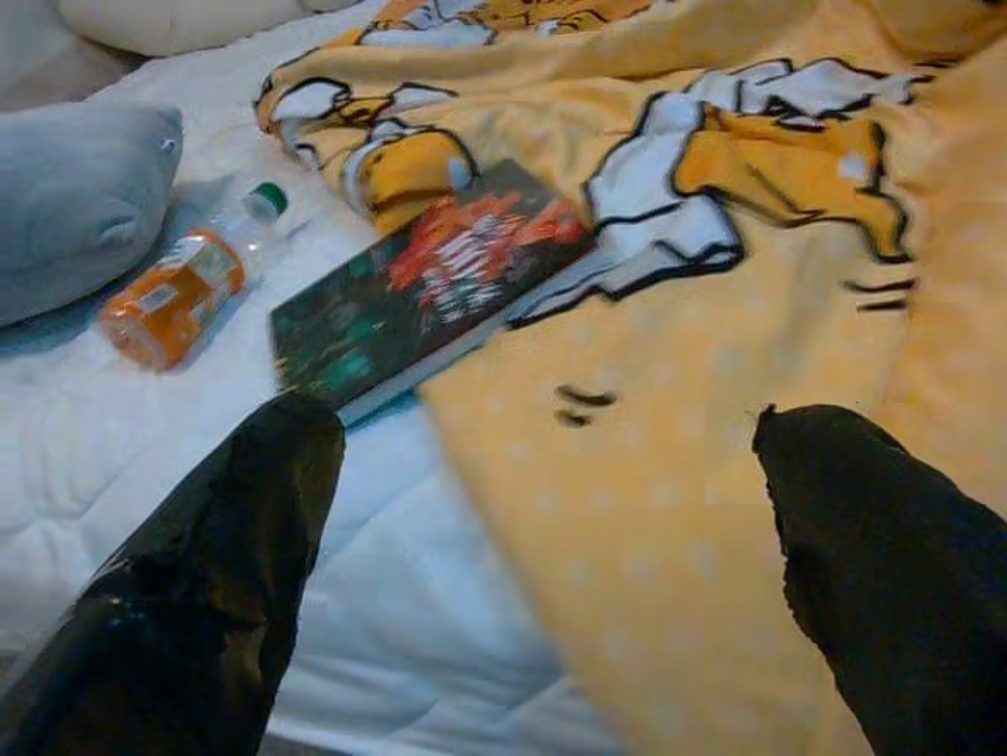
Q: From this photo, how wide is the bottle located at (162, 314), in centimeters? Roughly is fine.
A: approx. 5 cm
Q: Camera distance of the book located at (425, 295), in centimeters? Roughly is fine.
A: approx. 36 cm
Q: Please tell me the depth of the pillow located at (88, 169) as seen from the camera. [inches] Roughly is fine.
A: approx. 18 in
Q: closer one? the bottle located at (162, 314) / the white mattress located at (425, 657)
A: the white mattress
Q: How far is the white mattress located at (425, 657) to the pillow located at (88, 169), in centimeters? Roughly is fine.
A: approx. 42 cm
